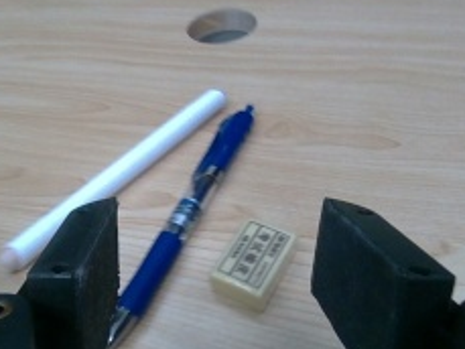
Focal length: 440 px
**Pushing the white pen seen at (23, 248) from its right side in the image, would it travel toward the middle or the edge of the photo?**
the edge

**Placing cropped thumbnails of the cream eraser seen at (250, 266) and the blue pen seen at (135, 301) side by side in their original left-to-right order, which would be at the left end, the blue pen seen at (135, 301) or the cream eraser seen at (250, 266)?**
the blue pen

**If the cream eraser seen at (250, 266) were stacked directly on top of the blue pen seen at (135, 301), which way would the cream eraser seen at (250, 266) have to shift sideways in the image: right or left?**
left

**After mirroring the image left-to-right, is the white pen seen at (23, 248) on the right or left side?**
right

